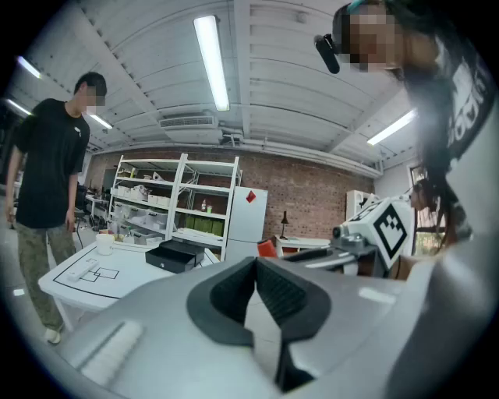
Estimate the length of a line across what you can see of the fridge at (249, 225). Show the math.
Real size ≈ 54.3 cm
Opposite edges: (229, 223), (263, 228)
Size in pixels = sqrt((263 - 229)^2 + (228 - 223)^2) = 34 px
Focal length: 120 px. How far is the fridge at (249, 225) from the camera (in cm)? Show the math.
Depth = focal length * real size / size in pixels = 120 * 54.3 / 34 = 191.6 cm
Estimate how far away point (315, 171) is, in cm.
261.3
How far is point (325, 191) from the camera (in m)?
2.555
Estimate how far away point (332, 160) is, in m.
2.334
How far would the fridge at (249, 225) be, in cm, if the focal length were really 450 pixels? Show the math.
Depth = focal length * real size / size in pixels = 450 * 54.3 / 34 = 718.7 cm
